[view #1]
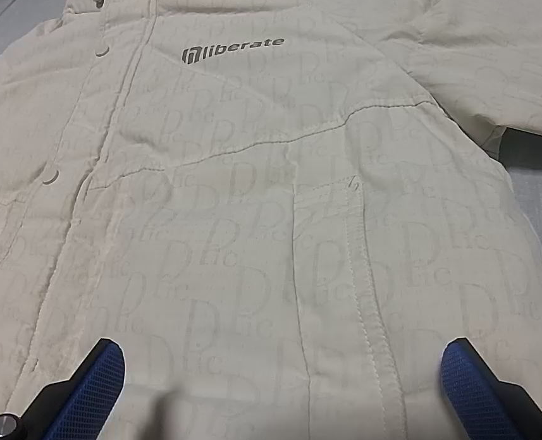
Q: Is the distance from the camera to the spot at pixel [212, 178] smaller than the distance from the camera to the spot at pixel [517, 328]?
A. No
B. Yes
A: A.
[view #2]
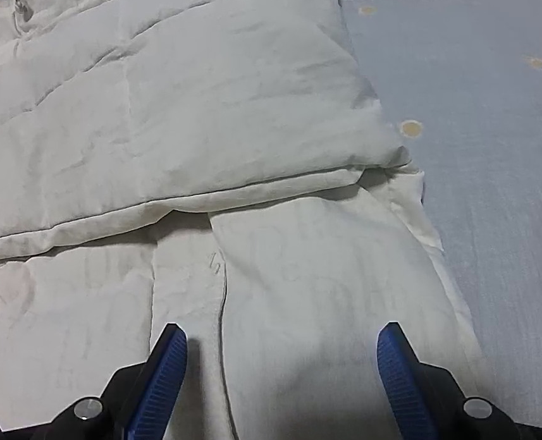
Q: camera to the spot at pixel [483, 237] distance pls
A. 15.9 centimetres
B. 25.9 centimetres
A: A.
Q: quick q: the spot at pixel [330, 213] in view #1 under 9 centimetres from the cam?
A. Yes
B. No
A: B.
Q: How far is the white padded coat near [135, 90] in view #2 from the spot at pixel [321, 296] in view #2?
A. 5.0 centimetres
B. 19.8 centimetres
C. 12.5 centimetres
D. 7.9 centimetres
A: C.
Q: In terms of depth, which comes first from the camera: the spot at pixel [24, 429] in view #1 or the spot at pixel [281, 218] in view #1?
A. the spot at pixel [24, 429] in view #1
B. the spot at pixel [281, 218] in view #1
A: A.
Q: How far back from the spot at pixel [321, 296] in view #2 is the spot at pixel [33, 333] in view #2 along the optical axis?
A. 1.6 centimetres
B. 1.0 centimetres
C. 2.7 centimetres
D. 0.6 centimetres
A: C.
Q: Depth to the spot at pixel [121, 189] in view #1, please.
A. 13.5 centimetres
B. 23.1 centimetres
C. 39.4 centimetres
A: B.
